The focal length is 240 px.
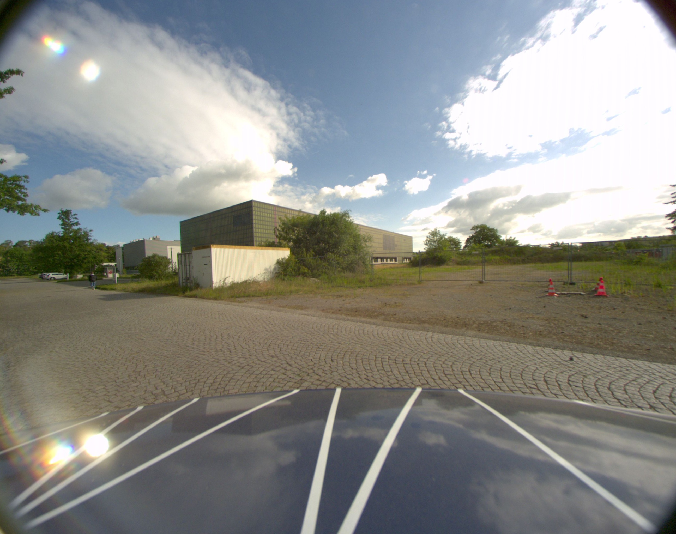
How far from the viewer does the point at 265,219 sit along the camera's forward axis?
3374 centimetres

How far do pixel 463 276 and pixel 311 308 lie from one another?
1597 cm

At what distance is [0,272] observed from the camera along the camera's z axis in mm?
24162

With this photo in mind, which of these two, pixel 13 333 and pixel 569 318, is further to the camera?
pixel 13 333

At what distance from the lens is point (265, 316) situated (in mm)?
7688

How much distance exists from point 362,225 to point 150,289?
4597 cm

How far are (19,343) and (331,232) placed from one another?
1806 cm

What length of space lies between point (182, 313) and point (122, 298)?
8516 millimetres

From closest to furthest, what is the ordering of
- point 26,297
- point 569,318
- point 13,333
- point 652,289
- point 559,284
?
point 569,318, point 13,333, point 652,289, point 559,284, point 26,297

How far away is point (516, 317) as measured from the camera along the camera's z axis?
6.56 metres

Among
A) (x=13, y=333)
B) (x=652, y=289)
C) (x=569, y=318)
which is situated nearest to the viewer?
(x=569, y=318)

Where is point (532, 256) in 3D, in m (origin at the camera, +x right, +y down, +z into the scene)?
(43.93, -2.90, 53.93)

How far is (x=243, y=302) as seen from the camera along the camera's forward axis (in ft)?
34.7

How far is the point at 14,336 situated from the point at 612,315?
16247mm

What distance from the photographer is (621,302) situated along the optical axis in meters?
7.68

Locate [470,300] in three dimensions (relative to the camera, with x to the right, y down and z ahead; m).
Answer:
(5.16, 1.22, 9.36)

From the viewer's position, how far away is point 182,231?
44.8m

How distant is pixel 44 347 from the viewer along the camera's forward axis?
17.8 feet

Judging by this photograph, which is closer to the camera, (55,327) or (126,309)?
(55,327)

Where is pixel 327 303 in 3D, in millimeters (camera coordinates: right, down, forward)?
(-479, 1349, 9563)

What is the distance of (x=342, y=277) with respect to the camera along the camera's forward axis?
17.7 metres

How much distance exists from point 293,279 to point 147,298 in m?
8.32

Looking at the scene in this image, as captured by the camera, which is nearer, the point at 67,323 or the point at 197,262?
the point at 67,323
